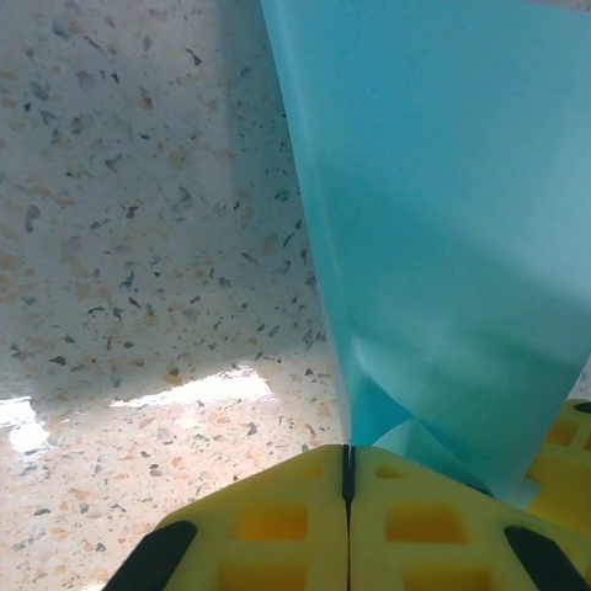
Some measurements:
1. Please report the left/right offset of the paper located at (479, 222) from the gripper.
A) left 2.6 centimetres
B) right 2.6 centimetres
B) right 2.6 centimetres
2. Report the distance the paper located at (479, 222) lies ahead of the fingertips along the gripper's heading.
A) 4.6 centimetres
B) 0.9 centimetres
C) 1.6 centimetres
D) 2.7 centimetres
D) 2.7 centimetres
